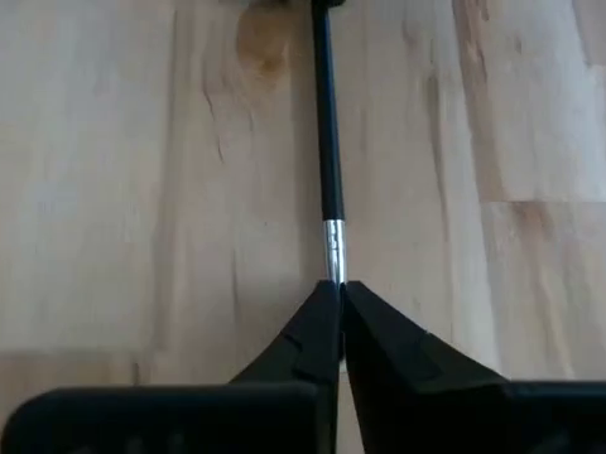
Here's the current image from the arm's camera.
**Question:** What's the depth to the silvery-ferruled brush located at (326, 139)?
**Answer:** 11 centimetres

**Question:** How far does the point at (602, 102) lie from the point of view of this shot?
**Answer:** 13 centimetres

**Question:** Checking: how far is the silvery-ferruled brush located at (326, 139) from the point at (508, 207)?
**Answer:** 5 centimetres

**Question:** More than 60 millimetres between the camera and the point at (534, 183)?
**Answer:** yep

